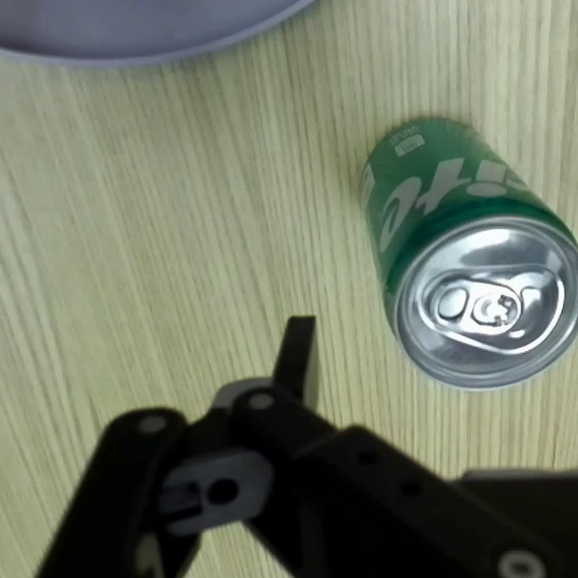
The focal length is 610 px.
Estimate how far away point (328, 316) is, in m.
0.282
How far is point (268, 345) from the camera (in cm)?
28.5
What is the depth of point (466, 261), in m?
0.161
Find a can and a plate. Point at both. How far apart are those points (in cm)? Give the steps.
Can: pixel (472, 249), depth ≈ 15.9 cm
Plate: pixel (135, 13), depth ≈ 21.1 cm
Gap across the image ≈ 13.5 cm
Depth gap = 21.1 − 15.9 = 5.2 cm
Straight-line distance = √(gap across the image² + depth gap²) = √(13.5² + 5.2²) = 14.5 cm
